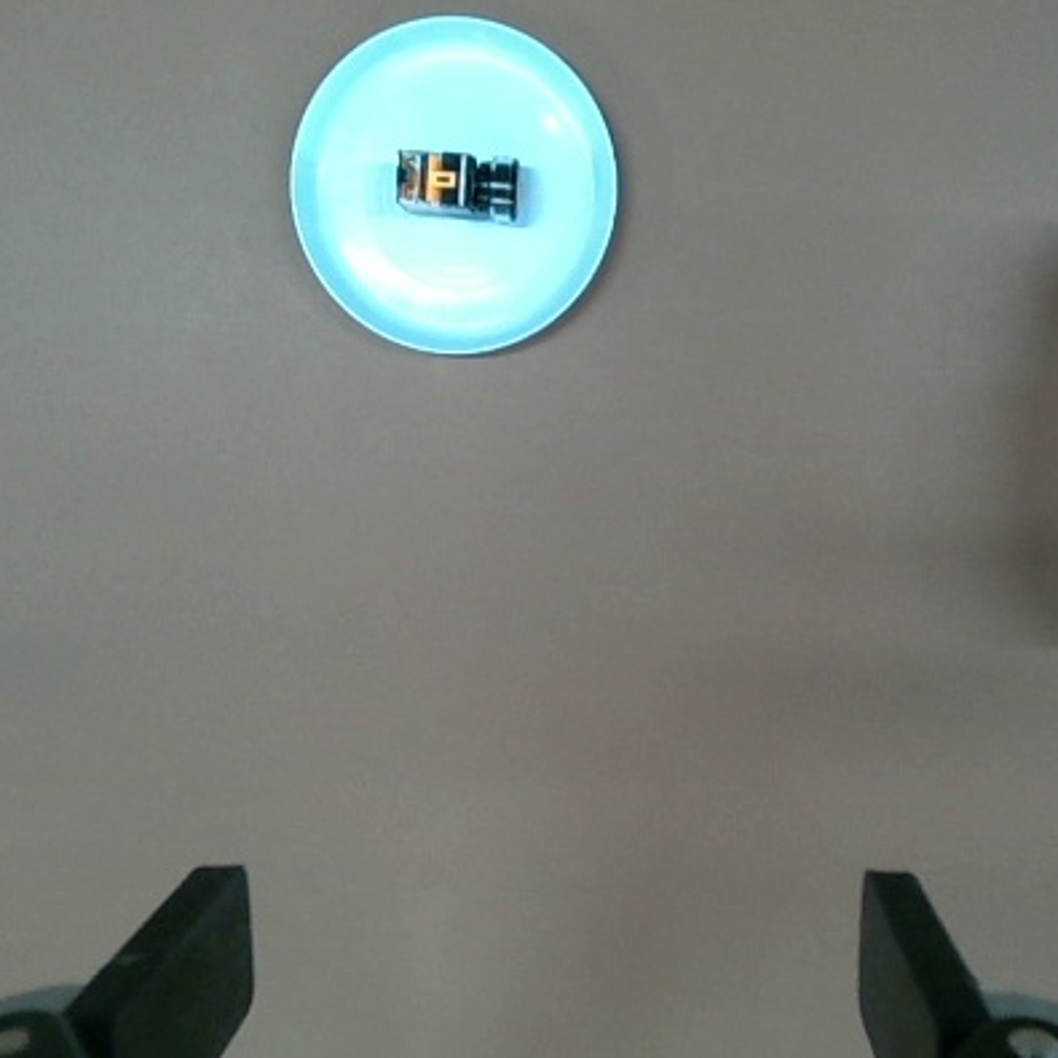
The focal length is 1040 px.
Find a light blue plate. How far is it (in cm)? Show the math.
Location: (448, 285)
Edges: (454, 17), (454, 352)
Size in pixels = 352 - 17 = 335 px
Real size ≈ 18.5 cm
Depth = focal length · real size / size in pixels = 1040 · 18.5 / 335 = 57.4 cm
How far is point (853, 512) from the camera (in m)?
0.630
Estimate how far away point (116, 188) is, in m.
0.603
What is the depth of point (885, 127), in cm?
59.7
